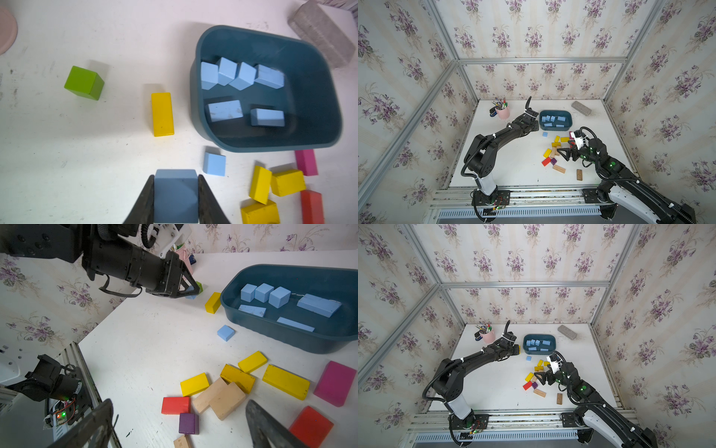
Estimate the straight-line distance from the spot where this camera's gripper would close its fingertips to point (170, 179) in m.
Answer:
0.018

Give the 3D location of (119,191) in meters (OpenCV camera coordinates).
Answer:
(-0.079, 0.104, 0.172)

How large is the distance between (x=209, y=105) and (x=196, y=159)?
0.276 feet

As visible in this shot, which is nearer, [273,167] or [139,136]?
[139,136]

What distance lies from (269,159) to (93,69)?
335 mm

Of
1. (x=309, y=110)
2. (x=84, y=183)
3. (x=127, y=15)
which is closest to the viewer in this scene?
(x=84, y=183)

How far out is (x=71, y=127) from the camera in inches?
6.81

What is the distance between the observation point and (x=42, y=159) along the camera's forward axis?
0.160 metres

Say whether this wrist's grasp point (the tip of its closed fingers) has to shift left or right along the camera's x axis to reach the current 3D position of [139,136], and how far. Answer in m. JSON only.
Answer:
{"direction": "left", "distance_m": 0.057}

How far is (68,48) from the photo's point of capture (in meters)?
0.191

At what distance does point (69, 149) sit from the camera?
0.168 meters

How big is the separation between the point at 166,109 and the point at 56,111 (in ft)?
0.496

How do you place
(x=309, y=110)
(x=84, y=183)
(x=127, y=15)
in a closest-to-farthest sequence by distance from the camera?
(x=84, y=183) → (x=127, y=15) → (x=309, y=110)

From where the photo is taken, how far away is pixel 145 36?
0.222 metres

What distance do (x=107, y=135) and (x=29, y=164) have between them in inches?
3.62

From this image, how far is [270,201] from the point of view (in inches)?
8.36

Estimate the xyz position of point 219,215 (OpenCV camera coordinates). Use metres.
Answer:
(0.021, 0.047, 0.060)

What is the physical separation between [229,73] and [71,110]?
0.803 ft

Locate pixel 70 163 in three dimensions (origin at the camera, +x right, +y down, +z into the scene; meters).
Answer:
(-0.140, 0.066, 0.166)

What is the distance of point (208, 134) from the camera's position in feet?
0.477

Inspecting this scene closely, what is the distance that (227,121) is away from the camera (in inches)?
8.84

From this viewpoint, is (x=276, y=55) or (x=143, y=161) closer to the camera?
(x=143, y=161)

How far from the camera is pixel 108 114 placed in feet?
0.611

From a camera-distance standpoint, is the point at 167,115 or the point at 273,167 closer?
the point at 167,115

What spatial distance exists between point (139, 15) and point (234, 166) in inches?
11.81

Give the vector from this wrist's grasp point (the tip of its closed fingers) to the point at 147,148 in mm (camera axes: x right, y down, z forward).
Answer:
(-45, 3, 93)

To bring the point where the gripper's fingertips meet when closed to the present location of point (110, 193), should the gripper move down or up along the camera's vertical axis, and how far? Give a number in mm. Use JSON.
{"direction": "down", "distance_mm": 55}
